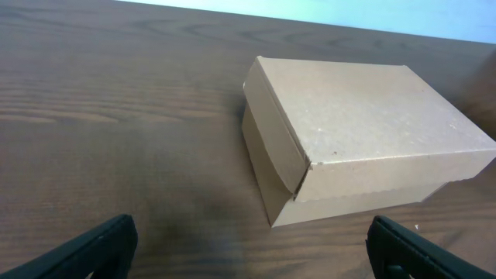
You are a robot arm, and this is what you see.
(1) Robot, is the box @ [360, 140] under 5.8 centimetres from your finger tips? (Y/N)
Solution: N
